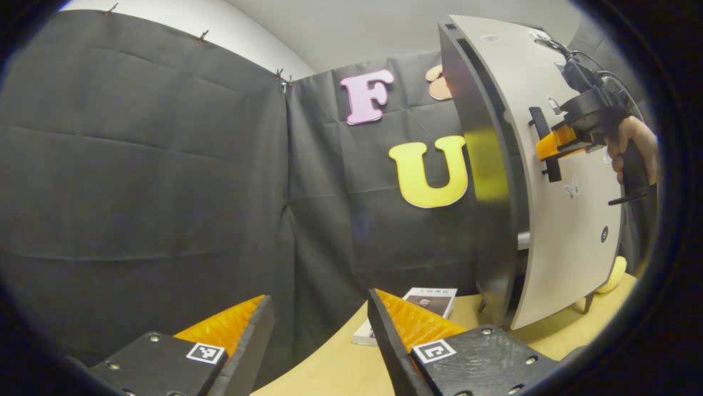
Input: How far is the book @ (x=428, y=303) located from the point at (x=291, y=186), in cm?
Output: 83.1 cm.
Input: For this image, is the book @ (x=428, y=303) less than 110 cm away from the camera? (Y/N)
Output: Y.
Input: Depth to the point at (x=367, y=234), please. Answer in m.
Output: 1.004 m.
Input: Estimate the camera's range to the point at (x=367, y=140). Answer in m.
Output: 1.044 m.
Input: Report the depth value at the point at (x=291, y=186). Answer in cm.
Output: 108.1 cm.
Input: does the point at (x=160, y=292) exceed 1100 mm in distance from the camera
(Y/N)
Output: N.
